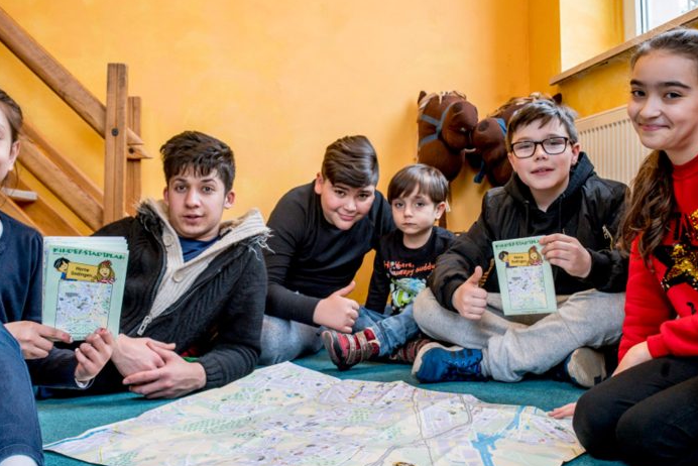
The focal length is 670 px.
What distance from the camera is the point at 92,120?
245 centimetres

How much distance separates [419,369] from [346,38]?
197 cm

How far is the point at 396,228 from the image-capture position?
2520 millimetres

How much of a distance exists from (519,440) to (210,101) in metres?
2.39

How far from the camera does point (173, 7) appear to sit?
10.3 feet

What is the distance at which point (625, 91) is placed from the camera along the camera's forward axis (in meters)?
2.67

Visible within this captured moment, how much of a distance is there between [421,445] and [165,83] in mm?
2442

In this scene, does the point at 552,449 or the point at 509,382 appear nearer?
the point at 552,449

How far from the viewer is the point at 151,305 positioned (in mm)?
1766

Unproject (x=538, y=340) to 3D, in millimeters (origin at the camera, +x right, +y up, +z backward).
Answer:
(500, -284, -1805)

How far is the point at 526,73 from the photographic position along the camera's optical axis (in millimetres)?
3405

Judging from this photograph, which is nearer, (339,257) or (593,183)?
(593,183)

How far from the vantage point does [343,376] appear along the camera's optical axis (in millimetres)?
1954

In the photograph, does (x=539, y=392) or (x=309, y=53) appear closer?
(x=539, y=392)

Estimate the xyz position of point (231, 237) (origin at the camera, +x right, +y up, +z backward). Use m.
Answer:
(-0.31, -0.01, -1.76)

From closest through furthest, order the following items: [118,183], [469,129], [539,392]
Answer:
1. [539,392]
2. [118,183]
3. [469,129]

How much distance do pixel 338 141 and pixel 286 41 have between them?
3.49ft

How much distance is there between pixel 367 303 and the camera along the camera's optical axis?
8.35 feet

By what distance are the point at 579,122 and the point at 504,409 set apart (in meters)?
1.78

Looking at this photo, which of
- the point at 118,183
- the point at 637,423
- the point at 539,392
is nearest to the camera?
the point at 637,423

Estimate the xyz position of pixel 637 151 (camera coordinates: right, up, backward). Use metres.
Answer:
(1.04, 0.29, -2.44)

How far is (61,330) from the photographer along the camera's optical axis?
1.35 m

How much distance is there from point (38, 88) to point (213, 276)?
5.95 feet
